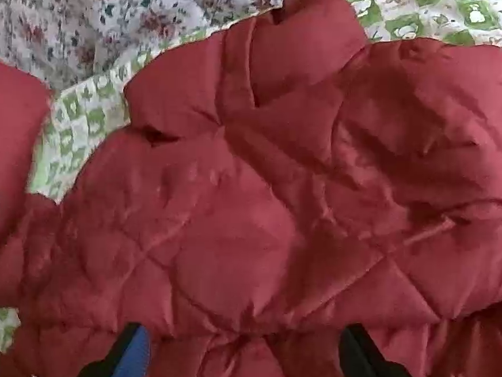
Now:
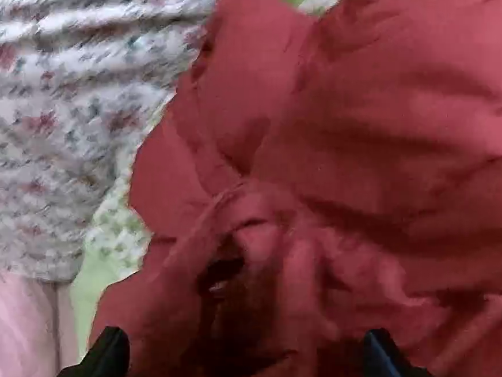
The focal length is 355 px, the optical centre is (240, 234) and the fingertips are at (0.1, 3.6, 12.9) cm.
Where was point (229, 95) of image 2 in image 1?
[287, 49]
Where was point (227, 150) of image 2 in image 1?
[257, 83]
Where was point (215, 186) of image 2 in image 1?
[229, 103]
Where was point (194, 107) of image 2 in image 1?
[248, 42]
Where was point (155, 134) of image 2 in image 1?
[195, 45]
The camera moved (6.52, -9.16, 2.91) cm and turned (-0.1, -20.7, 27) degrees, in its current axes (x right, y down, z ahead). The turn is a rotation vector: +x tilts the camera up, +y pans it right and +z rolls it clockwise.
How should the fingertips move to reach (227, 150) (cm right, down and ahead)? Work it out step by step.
In image 1: (257, 83)
Lens distortion: too large to triangulate
Estimated depth ≈ 25.4 cm
Right of the camera ≈ -0.9 cm
Down from the camera ≈ -6.2 cm
Offset = (right, down, depth) - fingertips = (-0.9, -6.2, 25.4) - (0.1, 3.6, 12.9) = (-1.0, -9.8, 12.5) cm
If I closed now, would that point be between the fingertips? no
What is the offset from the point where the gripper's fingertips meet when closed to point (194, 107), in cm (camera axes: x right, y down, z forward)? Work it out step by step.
In image 1: (248, 42)
Lens distortion: too large to triangulate
Estimated depth ≈ 26.6 cm
Right of the camera ≈ -3.6 cm
Down from the camera ≈ -10.0 cm
Offset = (right, down, depth) - fingertips = (-3.6, -10.0, 26.6) - (0.1, 3.6, 12.9) = (-3.7, -13.6, 13.7) cm
If I closed now, would that point be between the fingertips? no
